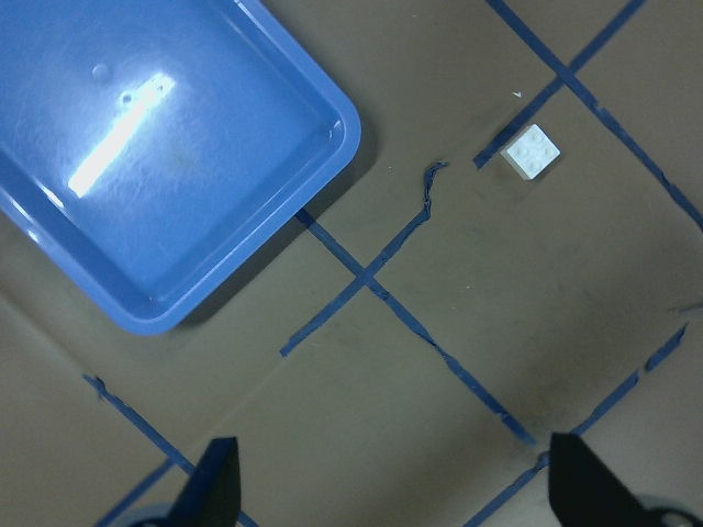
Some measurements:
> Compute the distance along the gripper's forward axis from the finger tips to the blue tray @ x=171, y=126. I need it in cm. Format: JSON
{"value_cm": 28.5}
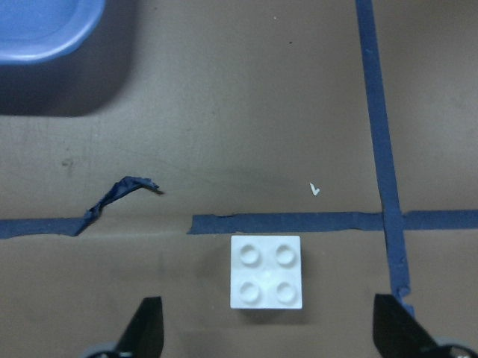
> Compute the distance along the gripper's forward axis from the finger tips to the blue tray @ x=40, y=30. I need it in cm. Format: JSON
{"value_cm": 5.8}
